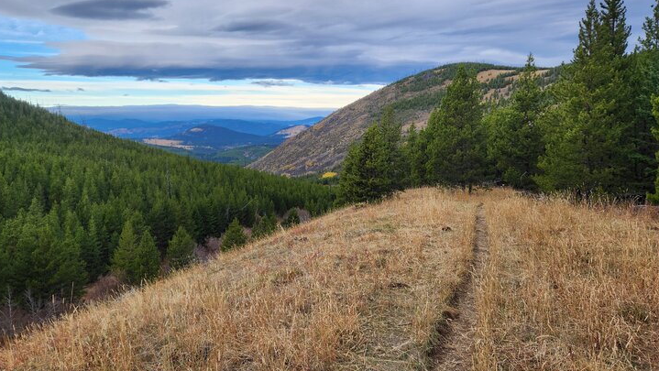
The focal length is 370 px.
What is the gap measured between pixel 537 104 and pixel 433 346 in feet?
115

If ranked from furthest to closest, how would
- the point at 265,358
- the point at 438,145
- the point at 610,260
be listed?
the point at 438,145
the point at 610,260
the point at 265,358

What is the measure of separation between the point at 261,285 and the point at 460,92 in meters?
29.6

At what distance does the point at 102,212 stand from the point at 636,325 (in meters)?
68.1

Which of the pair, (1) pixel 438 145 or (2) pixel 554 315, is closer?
(2) pixel 554 315

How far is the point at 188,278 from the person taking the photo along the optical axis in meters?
9.46

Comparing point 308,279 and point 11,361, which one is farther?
point 308,279

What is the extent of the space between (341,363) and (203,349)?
72.7 inches

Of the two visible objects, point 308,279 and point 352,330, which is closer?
point 352,330

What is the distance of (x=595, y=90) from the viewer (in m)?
23.4

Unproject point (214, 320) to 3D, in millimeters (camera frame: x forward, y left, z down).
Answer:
(5298, 1667, 1959)

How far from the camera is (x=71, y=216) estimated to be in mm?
52586

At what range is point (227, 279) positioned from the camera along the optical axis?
828 centimetres

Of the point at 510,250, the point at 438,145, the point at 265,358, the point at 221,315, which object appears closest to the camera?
the point at 265,358

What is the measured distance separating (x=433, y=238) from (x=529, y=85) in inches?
1186

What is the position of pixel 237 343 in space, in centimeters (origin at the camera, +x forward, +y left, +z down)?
(480, 121, 207)

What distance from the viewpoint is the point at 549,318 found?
492cm

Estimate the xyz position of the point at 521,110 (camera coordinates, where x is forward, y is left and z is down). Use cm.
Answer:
(3422, -1781, -695)

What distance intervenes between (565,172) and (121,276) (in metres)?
45.8

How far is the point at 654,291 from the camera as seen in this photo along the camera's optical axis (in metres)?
5.19

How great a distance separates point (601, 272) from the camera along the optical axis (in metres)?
6.36

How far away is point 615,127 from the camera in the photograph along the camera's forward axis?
22731 mm

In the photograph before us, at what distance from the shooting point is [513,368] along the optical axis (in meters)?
4.08
